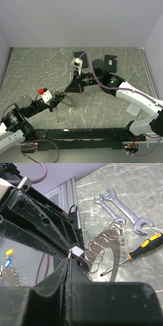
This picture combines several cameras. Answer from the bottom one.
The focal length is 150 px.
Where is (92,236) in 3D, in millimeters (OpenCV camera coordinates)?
(38, -28, 501)

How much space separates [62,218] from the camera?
0.216m

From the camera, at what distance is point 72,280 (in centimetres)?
8.8

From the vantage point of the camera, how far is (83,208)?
1.871 feet

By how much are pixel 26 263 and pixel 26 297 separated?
0.623 metres

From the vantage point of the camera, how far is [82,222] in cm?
54.7

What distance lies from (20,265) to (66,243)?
0.513m

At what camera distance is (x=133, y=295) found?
0.032 meters

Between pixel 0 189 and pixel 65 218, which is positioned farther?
pixel 65 218

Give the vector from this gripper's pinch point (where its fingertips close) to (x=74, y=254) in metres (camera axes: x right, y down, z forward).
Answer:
(0.004, -0.006, 0.035)

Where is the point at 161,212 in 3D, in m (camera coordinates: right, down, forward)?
(0.222, -0.090, 0.417)

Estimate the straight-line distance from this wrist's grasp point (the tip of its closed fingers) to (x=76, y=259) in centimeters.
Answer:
2.7

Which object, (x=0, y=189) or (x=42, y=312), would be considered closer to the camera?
(x=42, y=312)

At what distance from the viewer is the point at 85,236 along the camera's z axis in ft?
1.692

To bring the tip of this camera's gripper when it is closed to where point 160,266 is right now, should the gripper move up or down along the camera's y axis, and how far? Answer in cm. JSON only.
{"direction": "down", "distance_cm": 3.7}

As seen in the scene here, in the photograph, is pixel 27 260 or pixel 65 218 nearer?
pixel 65 218

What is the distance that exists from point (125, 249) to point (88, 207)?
0.728 feet

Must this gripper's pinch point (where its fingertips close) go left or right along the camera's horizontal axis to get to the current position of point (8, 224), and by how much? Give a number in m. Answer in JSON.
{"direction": "left", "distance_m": 0.070}

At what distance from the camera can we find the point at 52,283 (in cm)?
8.4

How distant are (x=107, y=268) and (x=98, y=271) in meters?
0.030

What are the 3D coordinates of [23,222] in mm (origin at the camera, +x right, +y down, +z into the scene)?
(-71, -26, 176)

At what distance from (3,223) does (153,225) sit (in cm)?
38.4

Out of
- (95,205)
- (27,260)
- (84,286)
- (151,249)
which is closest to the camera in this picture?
(84,286)

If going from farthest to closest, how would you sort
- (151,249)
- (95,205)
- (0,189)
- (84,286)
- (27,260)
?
(27,260)
(95,205)
(151,249)
(0,189)
(84,286)

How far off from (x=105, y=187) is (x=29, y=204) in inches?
17.71

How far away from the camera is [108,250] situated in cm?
45.3

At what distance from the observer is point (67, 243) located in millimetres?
186
